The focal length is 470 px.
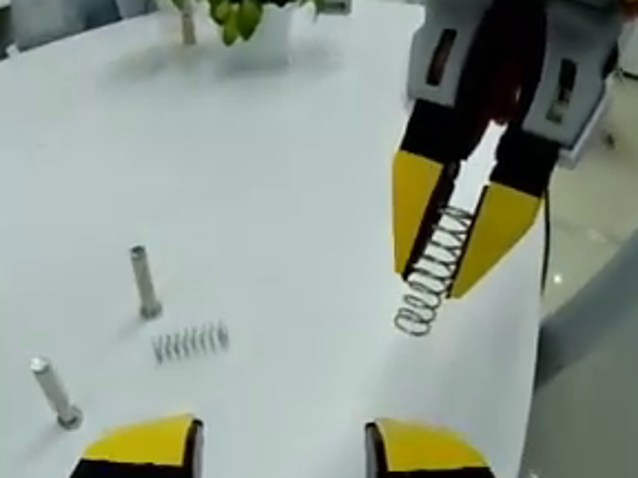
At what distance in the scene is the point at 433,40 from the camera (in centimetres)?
17.4

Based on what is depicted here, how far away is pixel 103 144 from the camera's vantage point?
54.5cm

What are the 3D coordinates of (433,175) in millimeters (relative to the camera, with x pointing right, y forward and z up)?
(43, 173, 24)

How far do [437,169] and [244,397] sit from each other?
0.616ft

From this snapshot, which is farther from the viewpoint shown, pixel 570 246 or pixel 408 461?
pixel 570 246

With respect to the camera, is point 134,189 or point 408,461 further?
point 134,189

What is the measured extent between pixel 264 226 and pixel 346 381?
18.2cm

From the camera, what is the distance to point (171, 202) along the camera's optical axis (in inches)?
17.66

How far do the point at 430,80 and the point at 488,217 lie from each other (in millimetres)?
60

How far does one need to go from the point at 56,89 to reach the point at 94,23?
0.833 metres

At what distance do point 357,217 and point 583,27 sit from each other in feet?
1.029

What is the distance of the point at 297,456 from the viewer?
0.815 ft

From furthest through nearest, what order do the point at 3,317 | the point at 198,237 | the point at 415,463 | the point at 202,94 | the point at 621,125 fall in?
the point at 621,125, the point at 202,94, the point at 198,237, the point at 3,317, the point at 415,463

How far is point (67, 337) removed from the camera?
0.299 m

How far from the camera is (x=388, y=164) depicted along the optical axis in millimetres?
539

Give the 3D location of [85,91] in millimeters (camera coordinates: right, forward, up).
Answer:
(-403, 708, 252)

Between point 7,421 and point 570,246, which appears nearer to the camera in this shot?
point 7,421

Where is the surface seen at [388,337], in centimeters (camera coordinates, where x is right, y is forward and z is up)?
(5.0, 32.7, -7.1)

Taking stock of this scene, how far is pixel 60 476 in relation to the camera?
214 millimetres

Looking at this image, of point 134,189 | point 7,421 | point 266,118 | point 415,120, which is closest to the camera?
point 415,120

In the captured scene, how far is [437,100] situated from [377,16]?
1.435m

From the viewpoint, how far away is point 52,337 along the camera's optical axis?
0.297m

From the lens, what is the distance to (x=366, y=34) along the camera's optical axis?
1.154 metres
